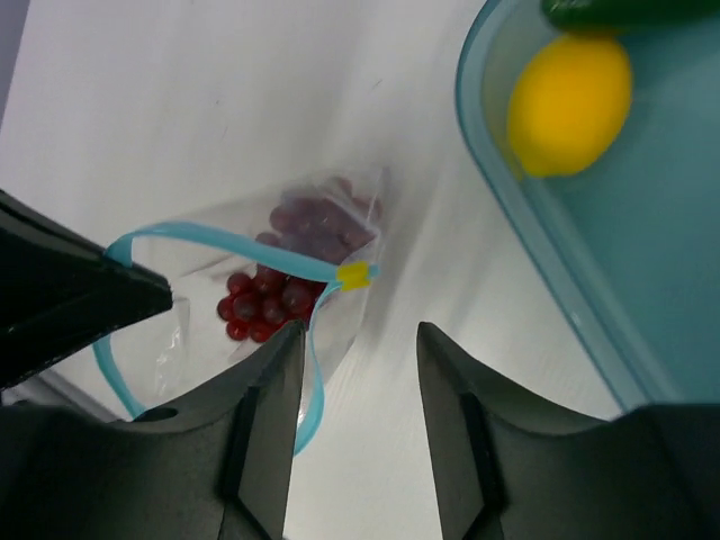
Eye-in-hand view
Prompt: The spot at (203, 104) or the lemon seen at (568, 104), which one's closer?
Response: lemon seen at (568, 104)

Prompt: Which one is closer up, the spot at (422, 113) or the spot at (609, 194)?
Response: spot at (609, 194)

Prompt: From the camera's point of view, which is nearer: the spot at (446, 106) or the spot at (613, 17)?
Response: spot at (613, 17)

Prompt: What's the distance from my viewpoint to the spot at (595, 408)? In millimetres, please. No need to be exact.
Response: 297

Prompt: Can you tell how far the spot at (430, 273) is from the camera? In millimetres, please. No need to be exact.
Response: 338

